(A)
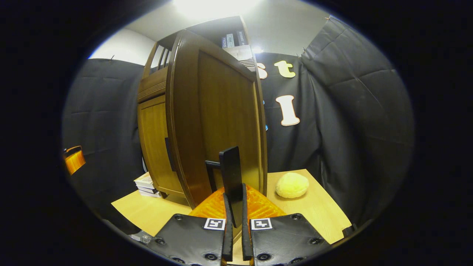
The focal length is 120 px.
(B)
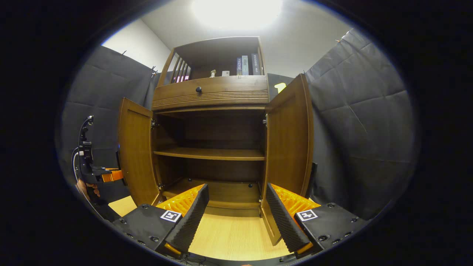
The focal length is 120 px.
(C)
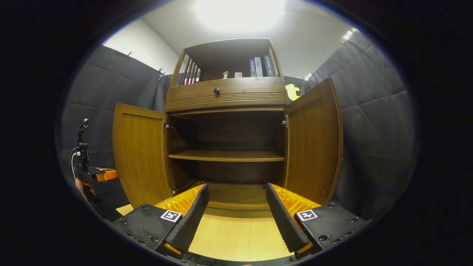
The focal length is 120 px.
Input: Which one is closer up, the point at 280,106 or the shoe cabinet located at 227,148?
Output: the point at 280,106
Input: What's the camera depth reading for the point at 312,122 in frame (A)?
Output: 973 millimeters
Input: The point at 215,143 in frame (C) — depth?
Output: 809 millimeters
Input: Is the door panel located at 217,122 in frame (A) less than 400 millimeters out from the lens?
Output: yes
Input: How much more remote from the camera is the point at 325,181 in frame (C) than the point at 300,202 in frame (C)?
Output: 95 millimeters
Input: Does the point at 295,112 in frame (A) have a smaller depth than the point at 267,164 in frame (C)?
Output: no
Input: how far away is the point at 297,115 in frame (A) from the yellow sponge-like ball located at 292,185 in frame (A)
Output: 803 millimeters
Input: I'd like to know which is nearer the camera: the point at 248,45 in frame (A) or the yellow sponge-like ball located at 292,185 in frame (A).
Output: the point at 248,45 in frame (A)
